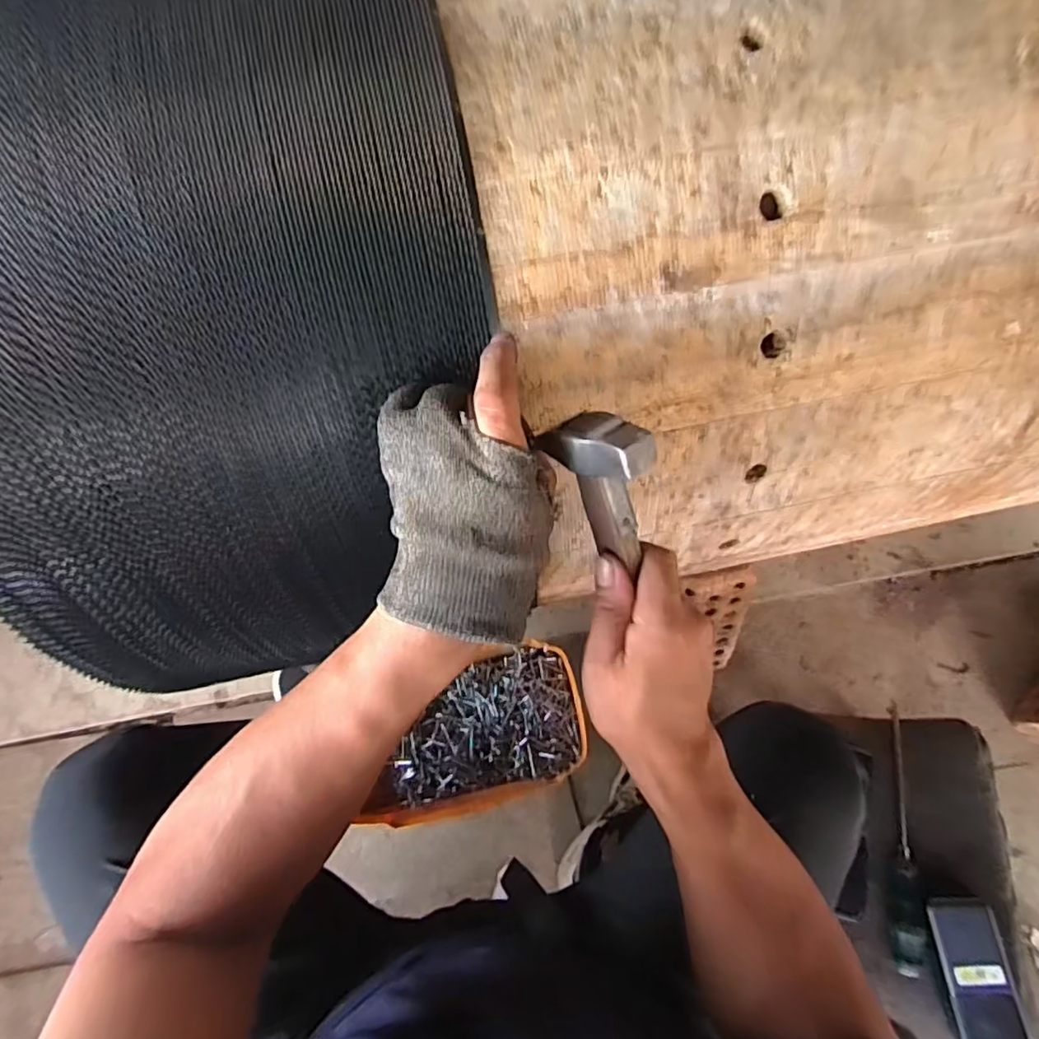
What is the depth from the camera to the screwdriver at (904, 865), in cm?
62.5
